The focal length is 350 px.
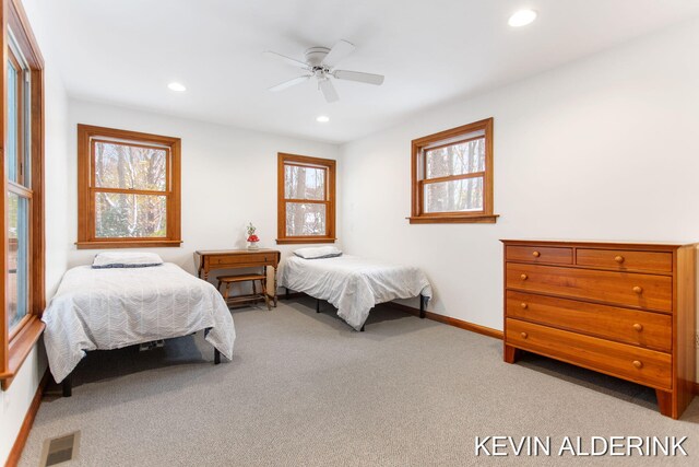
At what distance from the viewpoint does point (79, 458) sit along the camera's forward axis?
1.66 metres

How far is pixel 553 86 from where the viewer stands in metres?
3.04

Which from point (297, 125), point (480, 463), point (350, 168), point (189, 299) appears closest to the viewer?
point (480, 463)

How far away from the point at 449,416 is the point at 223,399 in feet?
4.54

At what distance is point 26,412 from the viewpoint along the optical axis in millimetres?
1858

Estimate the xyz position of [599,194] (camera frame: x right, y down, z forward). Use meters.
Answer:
(1.96, -0.31, 2.77)

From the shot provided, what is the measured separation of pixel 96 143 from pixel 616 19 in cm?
500

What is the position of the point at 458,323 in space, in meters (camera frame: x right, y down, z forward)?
(1.18, 0.97, 3.83)

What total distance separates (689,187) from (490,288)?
169 cm

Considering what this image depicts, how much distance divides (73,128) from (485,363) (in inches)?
186

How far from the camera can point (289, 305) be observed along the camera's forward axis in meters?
4.85

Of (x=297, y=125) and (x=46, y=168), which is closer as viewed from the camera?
(x=46, y=168)

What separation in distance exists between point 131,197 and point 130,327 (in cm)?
239

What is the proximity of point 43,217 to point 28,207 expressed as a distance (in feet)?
0.34

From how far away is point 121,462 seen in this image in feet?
5.37

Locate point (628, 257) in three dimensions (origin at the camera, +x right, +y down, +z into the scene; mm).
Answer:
(1718, 148, 2172)

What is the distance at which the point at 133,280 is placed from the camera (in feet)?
9.47

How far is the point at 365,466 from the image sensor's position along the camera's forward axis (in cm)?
162

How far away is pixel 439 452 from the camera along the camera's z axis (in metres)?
1.72

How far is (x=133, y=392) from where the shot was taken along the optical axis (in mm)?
2320

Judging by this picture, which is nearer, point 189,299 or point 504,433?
point 504,433

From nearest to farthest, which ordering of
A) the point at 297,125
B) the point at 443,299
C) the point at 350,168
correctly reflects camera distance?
the point at 443,299
the point at 297,125
the point at 350,168

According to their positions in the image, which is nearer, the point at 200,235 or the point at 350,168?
the point at 200,235
